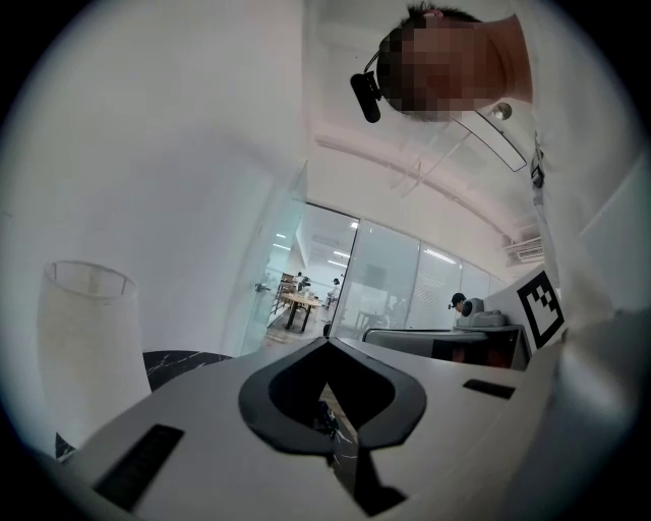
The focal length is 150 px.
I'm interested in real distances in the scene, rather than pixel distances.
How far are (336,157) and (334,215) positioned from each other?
1090mm

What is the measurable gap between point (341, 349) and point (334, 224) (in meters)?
2.47

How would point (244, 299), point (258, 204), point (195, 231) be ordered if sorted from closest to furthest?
point (195, 231) < point (258, 204) < point (244, 299)

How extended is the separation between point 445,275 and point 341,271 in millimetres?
1849

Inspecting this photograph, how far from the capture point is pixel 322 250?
8.436 feet

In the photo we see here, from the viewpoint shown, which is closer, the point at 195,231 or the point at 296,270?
the point at 195,231

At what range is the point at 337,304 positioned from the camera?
85.02 inches

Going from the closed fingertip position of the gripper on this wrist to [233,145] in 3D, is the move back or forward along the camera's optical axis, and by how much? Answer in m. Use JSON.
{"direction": "forward", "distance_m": 0.439}

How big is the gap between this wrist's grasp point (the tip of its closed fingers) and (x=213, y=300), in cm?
98.2

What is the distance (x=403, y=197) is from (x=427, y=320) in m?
2.11

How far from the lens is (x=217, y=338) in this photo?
2.917ft

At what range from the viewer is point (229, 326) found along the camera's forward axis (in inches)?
41.51

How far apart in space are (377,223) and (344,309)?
143.8cm

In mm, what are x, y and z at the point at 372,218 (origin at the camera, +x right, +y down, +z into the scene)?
(760, -676, 2322)

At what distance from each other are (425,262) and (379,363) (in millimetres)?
2759

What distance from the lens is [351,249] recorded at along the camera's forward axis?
229.2 cm

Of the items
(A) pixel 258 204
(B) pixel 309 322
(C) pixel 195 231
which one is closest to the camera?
(C) pixel 195 231

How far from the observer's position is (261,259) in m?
1.42

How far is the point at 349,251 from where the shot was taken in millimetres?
2490

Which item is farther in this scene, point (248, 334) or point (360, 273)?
point (360, 273)

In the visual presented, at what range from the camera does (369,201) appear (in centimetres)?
235.0

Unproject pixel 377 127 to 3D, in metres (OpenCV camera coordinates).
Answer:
(0.777, -1.955, 1.759)

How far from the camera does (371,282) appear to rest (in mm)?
2213

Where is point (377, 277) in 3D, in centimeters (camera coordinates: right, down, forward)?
(79.7, 24.9, 222.5)

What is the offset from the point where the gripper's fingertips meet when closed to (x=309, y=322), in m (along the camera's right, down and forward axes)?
(-0.419, 1.615, 3.868)

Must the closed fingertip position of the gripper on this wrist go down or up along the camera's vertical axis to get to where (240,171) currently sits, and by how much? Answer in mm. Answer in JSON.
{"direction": "up", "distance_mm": 535}
